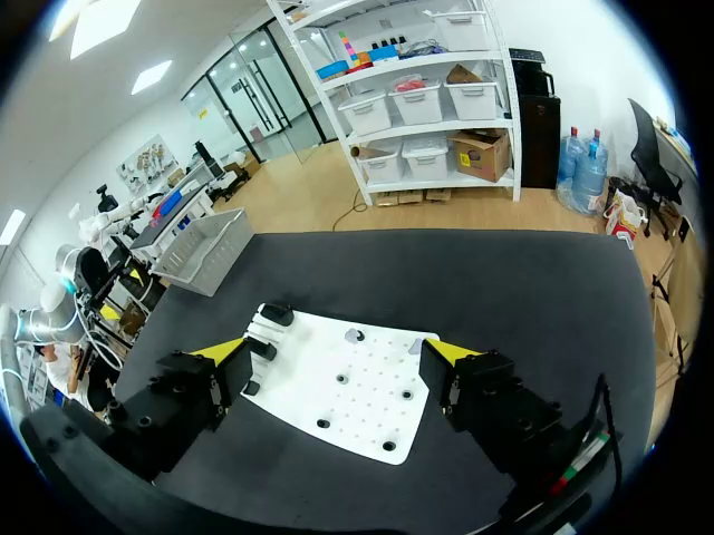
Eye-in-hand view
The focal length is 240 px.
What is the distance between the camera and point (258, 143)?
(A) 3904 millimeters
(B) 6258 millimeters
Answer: A
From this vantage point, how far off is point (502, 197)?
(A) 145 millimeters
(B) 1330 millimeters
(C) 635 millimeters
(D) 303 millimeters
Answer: B
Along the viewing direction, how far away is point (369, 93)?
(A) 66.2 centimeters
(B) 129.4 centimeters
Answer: B
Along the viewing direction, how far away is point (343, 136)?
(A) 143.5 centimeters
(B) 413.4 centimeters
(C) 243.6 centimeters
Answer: A
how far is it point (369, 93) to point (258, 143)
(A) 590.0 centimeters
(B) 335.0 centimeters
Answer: B
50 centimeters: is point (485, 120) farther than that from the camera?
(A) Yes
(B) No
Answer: A
